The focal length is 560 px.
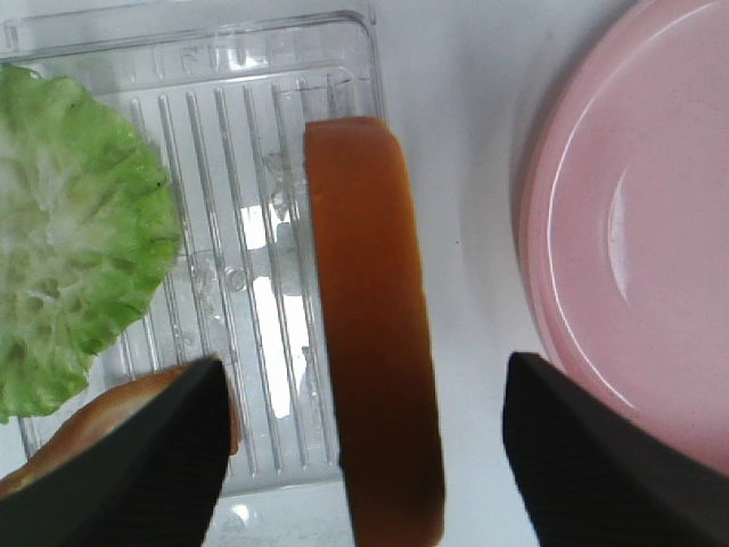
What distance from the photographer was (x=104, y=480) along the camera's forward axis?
74 mm

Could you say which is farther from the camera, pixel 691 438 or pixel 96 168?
pixel 691 438

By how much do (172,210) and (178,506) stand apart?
153mm

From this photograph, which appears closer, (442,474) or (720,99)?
(442,474)

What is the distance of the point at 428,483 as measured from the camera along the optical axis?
0.326 feet

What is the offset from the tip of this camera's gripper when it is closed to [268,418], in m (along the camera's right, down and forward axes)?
(-0.040, 0.041, 0.120)

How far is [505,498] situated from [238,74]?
0.212m

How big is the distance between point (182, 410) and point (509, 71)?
7.34 inches

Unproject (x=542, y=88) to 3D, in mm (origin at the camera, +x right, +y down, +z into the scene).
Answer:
(72, -64, 227)

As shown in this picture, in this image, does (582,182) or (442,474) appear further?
(582,182)

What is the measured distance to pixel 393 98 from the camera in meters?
0.226

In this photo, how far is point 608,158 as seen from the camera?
8.87 inches

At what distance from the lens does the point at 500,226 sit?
0.768ft

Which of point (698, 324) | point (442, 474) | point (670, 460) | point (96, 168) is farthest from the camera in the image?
point (698, 324)

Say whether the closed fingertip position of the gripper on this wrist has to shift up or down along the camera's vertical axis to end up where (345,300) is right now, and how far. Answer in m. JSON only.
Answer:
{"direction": "up", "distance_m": 0.023}

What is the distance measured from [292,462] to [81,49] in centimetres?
18.7

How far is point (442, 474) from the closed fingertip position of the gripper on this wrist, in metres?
0.025

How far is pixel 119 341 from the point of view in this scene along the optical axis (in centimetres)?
23.3

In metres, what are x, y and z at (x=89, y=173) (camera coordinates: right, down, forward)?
(-0.101, -0.028, 0.209)

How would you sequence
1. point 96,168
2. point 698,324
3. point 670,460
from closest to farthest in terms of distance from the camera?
point 670,460
point 96,168
point 698,324

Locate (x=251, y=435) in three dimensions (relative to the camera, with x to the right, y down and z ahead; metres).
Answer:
(-0.047, 0.080, 0.241)

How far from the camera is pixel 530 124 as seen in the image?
229 millimetres

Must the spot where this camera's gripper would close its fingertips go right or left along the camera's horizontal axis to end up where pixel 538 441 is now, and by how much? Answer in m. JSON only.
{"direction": "right", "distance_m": 0.032}

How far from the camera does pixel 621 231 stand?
23.1 centimetres

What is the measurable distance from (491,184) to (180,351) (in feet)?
0.481

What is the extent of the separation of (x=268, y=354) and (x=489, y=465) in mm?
108

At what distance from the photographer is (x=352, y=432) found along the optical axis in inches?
3.74
